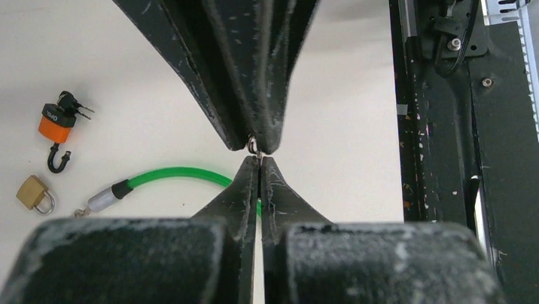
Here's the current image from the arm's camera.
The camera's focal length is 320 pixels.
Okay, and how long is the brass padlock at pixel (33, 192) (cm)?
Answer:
The object referred to as the brass padlock at pixel (33, 192) is roughly 5.5 centimeters long.
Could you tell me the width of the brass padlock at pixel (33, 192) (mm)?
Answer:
A grasp on the brass padlock at pixel (33, 192) requires a jaw opening of about 39 millimeters.
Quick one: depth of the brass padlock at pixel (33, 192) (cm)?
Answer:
The brass padlock at pixel (33, 192) has a depth from the camera of 44.2 centimeters.
